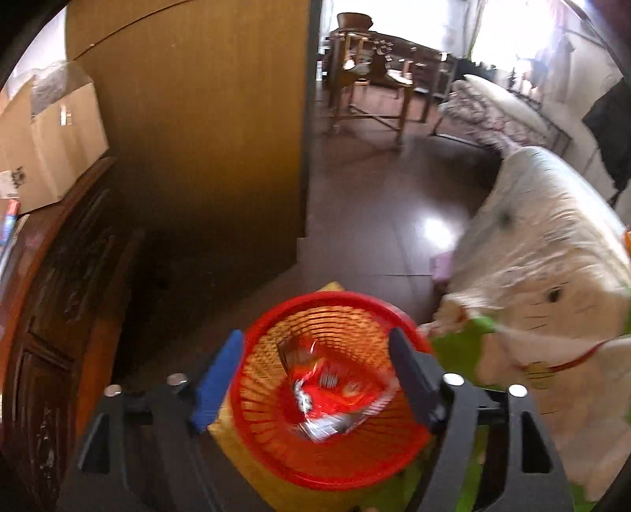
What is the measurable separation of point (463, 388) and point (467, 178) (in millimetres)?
1474

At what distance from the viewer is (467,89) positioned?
1.010 meters

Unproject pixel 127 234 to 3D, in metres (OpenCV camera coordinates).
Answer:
(-0.452, -0.079, 0.451)

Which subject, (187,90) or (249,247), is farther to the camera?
(249,247)

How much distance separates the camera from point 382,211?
35.68 inches

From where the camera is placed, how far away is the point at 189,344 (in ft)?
1.825

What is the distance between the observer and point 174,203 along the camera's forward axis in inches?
21.72

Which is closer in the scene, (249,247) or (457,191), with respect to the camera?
(249,247)

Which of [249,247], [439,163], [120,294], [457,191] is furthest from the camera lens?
[439,163]

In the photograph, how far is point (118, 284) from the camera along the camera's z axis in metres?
0.413

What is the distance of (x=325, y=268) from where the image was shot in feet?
2.400

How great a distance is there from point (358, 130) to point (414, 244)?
1.009 meters

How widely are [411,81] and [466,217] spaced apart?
80.0 centimetres

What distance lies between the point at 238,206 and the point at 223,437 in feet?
1.700

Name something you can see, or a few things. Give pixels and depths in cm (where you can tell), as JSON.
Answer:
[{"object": "red snack bag", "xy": [331, 390]}, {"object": "red mesh wastebasket", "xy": [272, 315]}, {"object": "wooden cabinet", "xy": [189, 150], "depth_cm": 44.2}]

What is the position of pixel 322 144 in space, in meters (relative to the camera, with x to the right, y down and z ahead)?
(0.038, -0.685, 1.243)

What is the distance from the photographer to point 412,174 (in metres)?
1.094

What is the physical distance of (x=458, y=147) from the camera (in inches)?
56.18
